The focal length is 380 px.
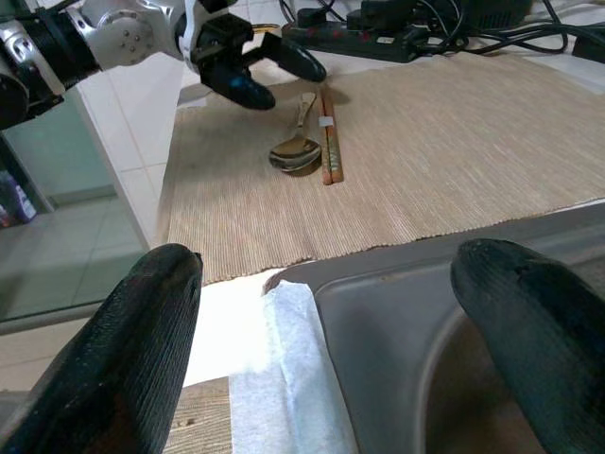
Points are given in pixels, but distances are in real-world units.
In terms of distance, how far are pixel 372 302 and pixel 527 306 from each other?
12.2 cm

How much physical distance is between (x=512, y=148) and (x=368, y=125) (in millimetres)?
125

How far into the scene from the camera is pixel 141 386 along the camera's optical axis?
0.205 feet

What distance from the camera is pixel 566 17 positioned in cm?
50.8

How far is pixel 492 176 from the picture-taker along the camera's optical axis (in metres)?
0.271

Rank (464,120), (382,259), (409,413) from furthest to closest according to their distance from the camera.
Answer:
1. (464,120)
2. (382,259)
3. (409,413)

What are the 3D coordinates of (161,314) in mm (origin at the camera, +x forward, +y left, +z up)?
(71, 27, -17)

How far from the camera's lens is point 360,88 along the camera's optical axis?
0.442 m

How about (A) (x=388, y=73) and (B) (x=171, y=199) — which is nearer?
(B) (x=171, y=199)

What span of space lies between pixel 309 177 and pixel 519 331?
0.754 feet

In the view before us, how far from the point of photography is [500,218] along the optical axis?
0.233 m

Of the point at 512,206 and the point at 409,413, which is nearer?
the point at 409,413

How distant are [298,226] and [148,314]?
18.0 centimetres

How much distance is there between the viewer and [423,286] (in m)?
0.196

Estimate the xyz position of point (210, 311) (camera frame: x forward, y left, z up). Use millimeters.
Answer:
(197, 49, -46)

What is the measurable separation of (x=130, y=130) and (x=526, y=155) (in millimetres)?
817

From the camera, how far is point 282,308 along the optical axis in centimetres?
19.0

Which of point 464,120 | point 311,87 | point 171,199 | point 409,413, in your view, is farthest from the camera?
point 311,87

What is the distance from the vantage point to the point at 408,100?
1.309 ft

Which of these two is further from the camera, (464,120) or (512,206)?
(464,120)

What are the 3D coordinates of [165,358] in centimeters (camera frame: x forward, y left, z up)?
(7.2, 2.6, -2.6)

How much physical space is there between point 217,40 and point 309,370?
11.10 inches

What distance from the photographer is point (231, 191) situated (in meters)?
0.288
